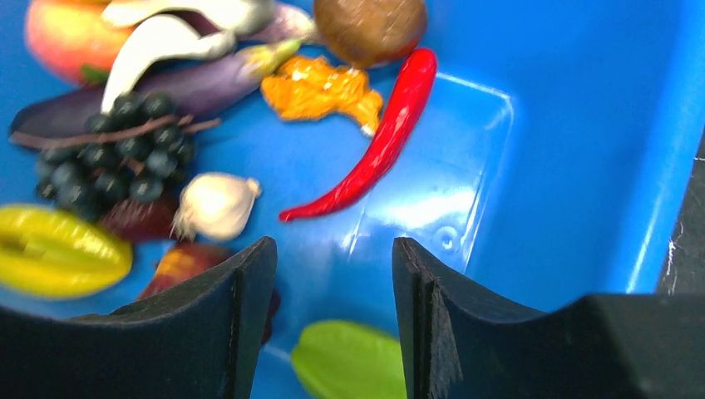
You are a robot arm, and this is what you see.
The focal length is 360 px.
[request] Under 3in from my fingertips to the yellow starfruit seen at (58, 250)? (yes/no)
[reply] No
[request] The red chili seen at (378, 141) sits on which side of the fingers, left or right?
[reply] Right, I think.
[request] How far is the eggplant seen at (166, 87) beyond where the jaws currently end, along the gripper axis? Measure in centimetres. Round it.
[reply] 13cm more.
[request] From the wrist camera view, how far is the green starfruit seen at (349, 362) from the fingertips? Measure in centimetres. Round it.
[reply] About 10cm from the green starfruit seen at (349, 362).
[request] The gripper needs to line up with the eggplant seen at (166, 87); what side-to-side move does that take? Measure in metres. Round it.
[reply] 0.11m left, more or less.
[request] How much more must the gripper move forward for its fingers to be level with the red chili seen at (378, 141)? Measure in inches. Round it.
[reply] The red chili seen at (378, 141): 4in.
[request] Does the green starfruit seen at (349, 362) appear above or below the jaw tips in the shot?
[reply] In the shot, the green starfruit seen at (349, 362) is below the jaw tips.
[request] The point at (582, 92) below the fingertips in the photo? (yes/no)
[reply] No.
